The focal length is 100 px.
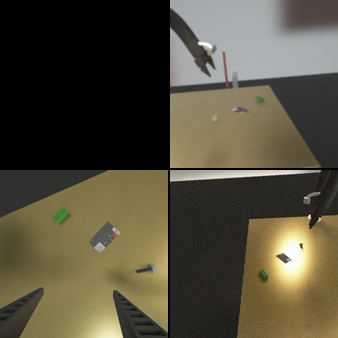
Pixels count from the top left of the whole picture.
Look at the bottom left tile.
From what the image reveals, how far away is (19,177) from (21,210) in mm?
1854

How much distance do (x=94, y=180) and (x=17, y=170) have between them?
2.167 meters

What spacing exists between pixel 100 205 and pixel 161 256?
228mm

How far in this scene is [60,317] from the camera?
325 millimetres

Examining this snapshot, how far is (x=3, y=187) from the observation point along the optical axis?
1.860 meters

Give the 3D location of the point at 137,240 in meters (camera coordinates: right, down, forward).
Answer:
(0.147, -0.038, 0.269)

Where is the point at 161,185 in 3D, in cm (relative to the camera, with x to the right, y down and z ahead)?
(21.2, -18.5, 26.2)

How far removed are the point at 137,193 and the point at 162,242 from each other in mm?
157

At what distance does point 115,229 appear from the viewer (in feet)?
0.963

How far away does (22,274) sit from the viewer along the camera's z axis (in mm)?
402

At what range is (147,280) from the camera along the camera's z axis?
0.818 ft

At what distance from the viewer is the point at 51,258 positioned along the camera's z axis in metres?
0.364

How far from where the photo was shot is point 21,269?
1.337 ft

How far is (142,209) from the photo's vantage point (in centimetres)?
27.3

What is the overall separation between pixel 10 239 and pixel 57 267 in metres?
0.265

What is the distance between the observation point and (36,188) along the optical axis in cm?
156.4

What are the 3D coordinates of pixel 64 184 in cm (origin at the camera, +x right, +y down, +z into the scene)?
(-26.2, -93.2, 138.4)
